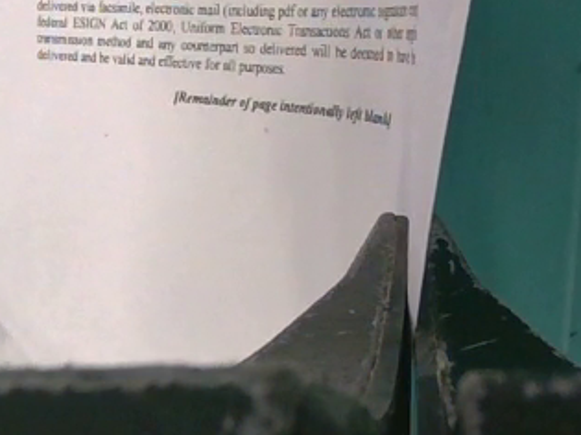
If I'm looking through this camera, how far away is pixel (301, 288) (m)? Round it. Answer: Approx. 0.19 meters
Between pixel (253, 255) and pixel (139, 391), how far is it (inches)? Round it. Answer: Approx. 6 inches
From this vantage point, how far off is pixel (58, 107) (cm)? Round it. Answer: Approx. 22 centimeters
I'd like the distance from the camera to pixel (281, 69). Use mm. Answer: Approx. 183 millimeters
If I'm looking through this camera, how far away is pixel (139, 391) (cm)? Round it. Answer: Approx. 4 centimeters
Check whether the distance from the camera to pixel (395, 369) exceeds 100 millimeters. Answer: No
